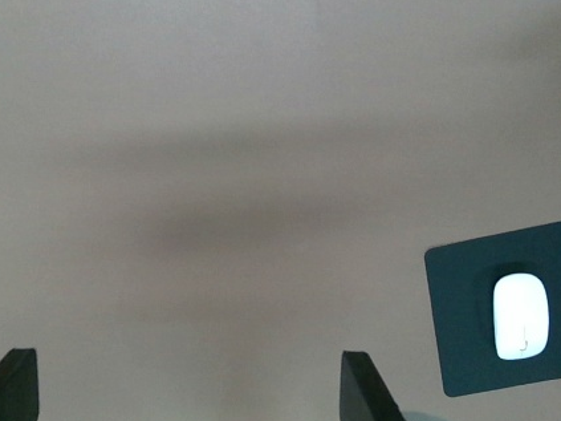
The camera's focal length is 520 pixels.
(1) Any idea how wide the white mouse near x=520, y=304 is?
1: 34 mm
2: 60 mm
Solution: 2: 60 mm
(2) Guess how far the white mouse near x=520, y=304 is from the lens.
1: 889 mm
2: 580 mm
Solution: 2: 580 mm
